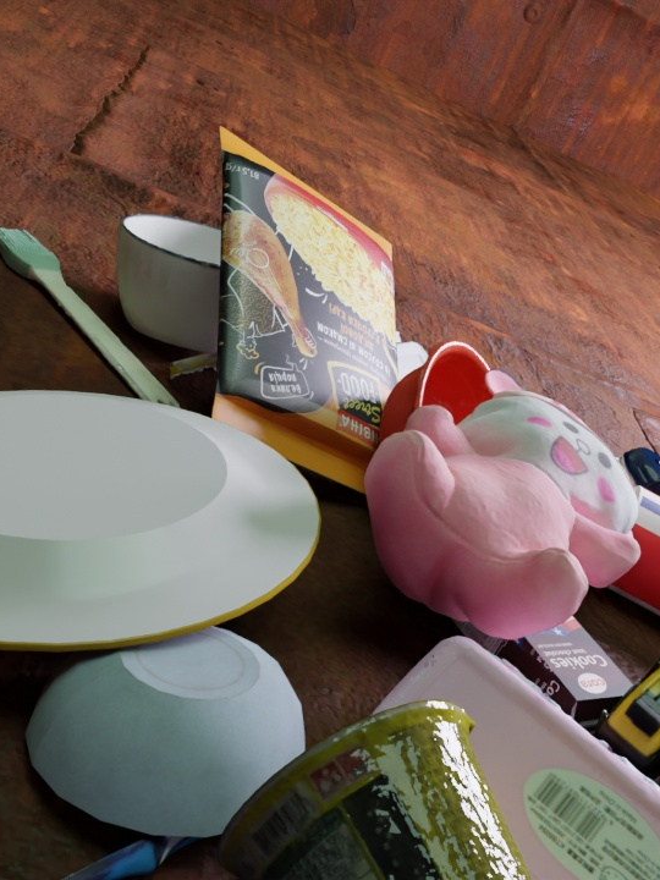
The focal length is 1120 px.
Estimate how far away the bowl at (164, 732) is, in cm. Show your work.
Edge pixels: (25, 732), (305, 732)
Real size: about 10.7 cm
Apparent size = 305 - 25 = 280 px
Distance = focal length * real size / apparent size = 1120 * 10.7 / 280 = 42.8 cm
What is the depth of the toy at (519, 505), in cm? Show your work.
Edge pixels: (418, 407), (575, 611)
Real size: about 14.2 cm
Apparent size = sqrt((575 - 418)^2 + (611 - 407)^2) = 257 px
Distance = focal length * real size / apparent size = 1120 * 14.2 / 257 = 61.9 cm
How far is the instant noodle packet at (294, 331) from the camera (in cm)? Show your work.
Edge pixels: (221, 128), (361, 489)
Real size: about 24.6 cm
Apparent size = sqrt((361 - 221)^2 + (489 - 128)^2) = 387 px
Distance = focal length * real size / apparent size = 1120 * 24.6 / 387 = 71.2 cm
